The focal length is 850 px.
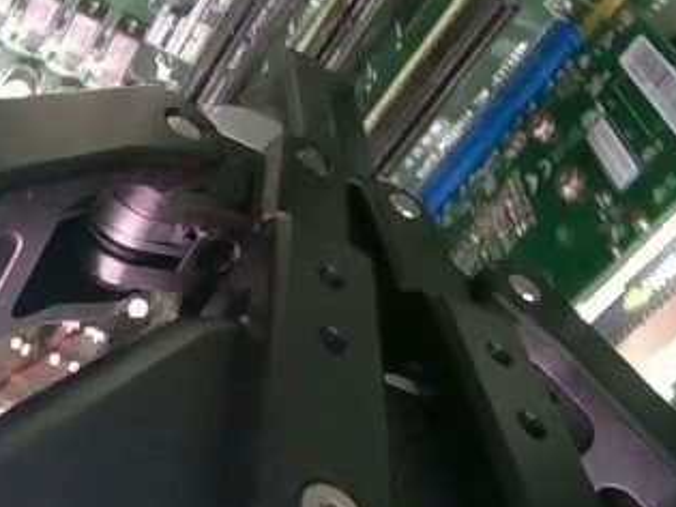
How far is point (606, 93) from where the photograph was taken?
0.177m

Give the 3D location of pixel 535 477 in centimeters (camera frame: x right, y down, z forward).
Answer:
(1.8, 2.1, 8.5)

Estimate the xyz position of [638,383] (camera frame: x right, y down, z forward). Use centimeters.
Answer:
(4.0, 1.7, 12.2)

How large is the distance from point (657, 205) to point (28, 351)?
0.170 m

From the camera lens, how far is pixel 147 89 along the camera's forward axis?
0.119 meters

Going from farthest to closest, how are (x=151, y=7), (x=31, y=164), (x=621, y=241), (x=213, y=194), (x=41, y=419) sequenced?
(x=151, y=7), (x=621, y=241), (x=213, y=194), (x=31, y=164), (x=41, y=419)

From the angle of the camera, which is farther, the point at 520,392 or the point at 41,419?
the point at 520,392

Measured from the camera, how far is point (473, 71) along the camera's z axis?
0.208 meters

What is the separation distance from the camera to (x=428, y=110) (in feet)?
0.696

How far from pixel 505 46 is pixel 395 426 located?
0.441 feet

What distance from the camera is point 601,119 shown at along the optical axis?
0.175 m

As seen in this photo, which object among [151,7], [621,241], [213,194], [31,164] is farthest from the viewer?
[151,7]

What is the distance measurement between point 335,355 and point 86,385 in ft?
0.080

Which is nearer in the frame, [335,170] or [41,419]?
[41,419]

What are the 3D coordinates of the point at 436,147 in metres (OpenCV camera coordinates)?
(0.025, -0.028, 0.221)

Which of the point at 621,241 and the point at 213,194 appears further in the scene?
the point at 621,241

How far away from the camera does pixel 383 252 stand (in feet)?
0.399

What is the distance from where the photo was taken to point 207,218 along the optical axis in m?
0.115

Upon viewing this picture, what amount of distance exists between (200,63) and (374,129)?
47 millimetres

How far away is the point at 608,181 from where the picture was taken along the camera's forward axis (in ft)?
0.542

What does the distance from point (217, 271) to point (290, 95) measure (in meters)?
0.044

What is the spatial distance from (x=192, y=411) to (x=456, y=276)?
5.4 cm

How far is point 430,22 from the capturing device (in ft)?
0.619
